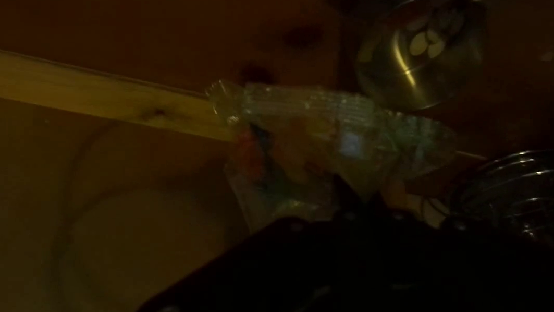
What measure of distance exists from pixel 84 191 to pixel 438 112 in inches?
11.18

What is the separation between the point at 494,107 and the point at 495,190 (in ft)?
0.31

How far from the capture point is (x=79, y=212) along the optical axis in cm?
23.0

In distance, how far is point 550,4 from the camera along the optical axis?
25.3 cm

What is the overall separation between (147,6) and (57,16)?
2.56 inches

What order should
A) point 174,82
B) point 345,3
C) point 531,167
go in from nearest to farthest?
point 345,3 → point 174,82 → point 531,167

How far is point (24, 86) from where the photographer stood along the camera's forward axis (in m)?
0.28

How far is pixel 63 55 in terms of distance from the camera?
0.29 metres

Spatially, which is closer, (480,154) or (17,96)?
(17,96)

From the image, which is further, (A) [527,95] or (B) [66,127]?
(A) [527,95]

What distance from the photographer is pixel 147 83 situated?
31.1cm

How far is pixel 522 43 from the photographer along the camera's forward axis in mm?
278

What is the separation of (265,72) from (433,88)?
0.413 feet

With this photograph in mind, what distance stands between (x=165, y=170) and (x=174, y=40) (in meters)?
0.10

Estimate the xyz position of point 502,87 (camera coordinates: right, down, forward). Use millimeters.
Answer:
(186, -56, 311)

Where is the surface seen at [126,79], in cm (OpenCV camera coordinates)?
(-11.9, -6.1, 30.7)

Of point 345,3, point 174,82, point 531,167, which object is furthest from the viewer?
point 531,167

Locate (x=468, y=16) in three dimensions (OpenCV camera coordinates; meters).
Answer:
(0.128, -0.093, 0.250)

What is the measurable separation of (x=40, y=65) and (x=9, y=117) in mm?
54

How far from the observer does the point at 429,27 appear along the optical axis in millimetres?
260

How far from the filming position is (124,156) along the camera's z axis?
0.27 m

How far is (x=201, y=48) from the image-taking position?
285mm

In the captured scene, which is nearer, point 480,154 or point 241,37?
point 241,37
